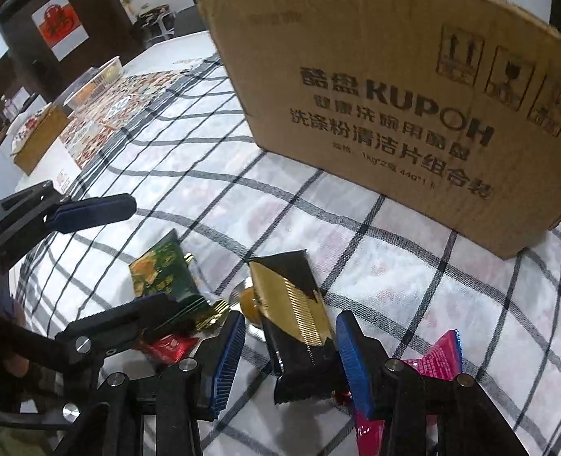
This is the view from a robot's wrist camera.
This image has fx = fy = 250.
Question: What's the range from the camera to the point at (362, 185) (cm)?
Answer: Close to 18.4 centimetres.

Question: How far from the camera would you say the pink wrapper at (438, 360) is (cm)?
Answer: It's roughly 10.3 centimetres from the lens.

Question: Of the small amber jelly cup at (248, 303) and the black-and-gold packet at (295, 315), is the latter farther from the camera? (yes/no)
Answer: no

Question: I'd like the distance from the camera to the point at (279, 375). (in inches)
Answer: Roughly 4.0 inches from the viewpoint.

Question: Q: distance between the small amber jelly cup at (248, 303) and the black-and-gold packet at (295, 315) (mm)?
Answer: They're about 38 millimetres apart.

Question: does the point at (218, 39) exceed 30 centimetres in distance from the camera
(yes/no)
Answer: no

